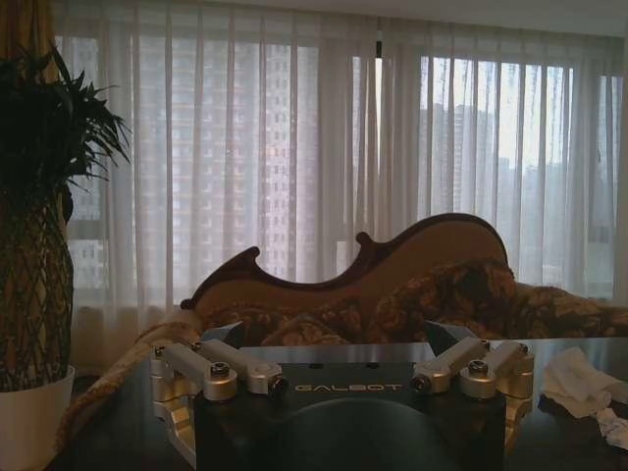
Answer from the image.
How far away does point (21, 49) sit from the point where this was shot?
roughly 2.04 m
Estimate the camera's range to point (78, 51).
roughly 2.29 m
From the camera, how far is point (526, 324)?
roughly 1.65 m
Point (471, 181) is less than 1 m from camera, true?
no
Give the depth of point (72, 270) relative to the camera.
roughly 1.73 m
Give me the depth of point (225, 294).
roughly 1.82 m
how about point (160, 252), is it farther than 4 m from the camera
no
